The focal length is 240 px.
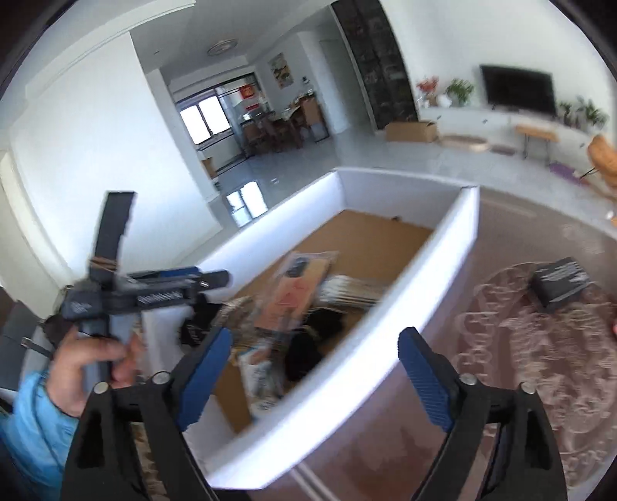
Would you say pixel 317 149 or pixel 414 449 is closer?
pixel 414 449

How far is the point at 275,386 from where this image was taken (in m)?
0.23

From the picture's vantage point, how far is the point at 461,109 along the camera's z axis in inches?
71.32

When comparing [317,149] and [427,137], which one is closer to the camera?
[427,137]

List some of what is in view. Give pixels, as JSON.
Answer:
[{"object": "tablecloth", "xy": [540, 347]}]

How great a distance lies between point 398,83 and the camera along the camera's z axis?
2.23 metres

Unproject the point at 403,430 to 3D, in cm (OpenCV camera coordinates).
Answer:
(8.9, 16.3, 18.0)

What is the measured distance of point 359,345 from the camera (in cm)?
16.9

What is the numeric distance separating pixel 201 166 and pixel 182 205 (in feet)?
4.88

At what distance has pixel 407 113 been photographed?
246.4 centimetres

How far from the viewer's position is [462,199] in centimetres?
25.8

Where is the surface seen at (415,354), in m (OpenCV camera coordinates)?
(0.043, 0.038, 0.090)

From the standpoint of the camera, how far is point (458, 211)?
0.788 ft

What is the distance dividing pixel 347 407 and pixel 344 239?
0.954ft

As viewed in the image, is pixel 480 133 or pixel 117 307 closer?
pixel 117 307

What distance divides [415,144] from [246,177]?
2.45m

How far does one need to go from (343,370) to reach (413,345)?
0.09 metres

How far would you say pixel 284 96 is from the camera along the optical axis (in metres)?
3.95
